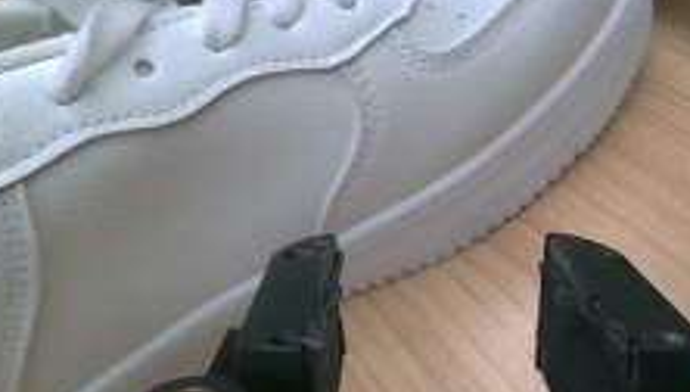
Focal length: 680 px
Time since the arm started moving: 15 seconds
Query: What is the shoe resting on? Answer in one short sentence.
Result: The shoe is resting on a light brown wood-grain surface.
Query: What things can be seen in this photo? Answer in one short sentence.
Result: A white sneaker, a wood-grain surface and two black gripper fingers are in view.
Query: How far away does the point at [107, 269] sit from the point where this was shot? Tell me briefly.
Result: About 5.6 in from the camera.
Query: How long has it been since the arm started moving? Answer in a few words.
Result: 15 seconds
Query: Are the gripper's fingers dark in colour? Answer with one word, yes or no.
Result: Yes
